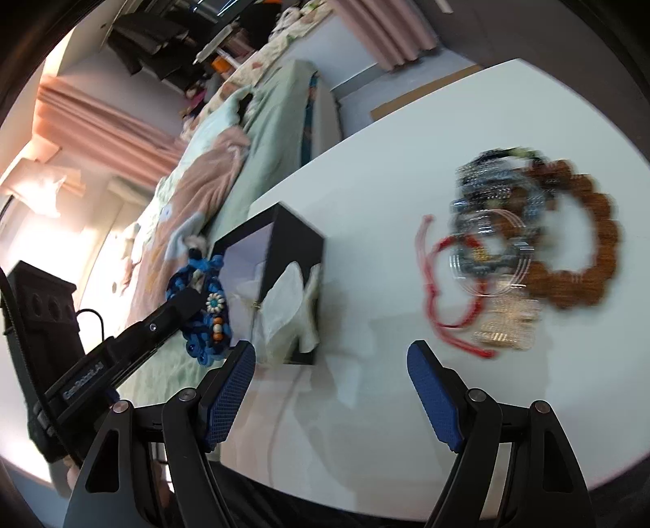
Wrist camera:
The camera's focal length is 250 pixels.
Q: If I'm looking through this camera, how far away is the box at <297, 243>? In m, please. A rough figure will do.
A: 0.19 m
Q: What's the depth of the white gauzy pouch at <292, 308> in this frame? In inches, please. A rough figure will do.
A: 6 in
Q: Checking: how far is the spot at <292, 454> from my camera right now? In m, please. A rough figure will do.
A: 0.15 m
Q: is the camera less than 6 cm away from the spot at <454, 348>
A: no
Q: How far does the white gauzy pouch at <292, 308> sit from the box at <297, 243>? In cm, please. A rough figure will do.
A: 6 cm
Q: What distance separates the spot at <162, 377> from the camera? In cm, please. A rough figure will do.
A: 39 cm
